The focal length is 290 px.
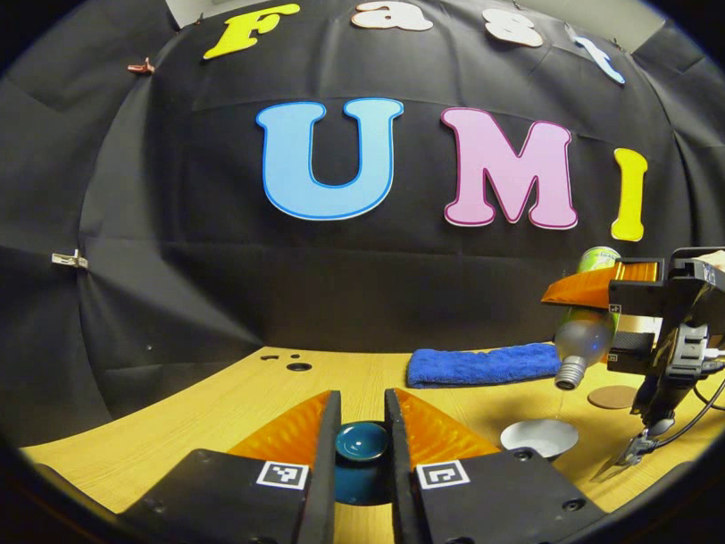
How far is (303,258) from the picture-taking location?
0.627m

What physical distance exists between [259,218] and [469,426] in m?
0.607

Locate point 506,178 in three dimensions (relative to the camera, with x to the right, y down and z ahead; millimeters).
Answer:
(335, -242, 568)

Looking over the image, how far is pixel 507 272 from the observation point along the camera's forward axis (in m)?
0.619

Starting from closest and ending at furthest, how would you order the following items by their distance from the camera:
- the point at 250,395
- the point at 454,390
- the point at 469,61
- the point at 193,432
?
the point at 193,432, the point at 250,395, the point at 454,390, the point at 469,61

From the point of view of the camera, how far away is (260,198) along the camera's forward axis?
59.6 cm

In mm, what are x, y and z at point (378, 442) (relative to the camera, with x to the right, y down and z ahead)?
(7, 87, 107)

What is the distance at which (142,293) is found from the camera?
537mm

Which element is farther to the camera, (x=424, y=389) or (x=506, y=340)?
(x=506, y=340)

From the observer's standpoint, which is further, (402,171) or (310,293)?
(310,293)

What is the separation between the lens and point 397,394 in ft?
0.446

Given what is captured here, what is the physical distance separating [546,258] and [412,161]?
42.4 cm

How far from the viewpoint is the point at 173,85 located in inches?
20.67

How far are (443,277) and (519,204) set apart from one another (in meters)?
0.269

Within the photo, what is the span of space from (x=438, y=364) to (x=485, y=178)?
472mm

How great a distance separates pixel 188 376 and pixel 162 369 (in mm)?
75

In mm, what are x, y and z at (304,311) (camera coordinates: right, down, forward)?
(-137, 107, 665)

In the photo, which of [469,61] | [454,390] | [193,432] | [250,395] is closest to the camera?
[193,432]

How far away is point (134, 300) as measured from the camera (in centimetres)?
51.5

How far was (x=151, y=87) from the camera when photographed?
0.498 m

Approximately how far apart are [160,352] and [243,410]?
0.380m

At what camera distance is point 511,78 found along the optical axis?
0.535 m
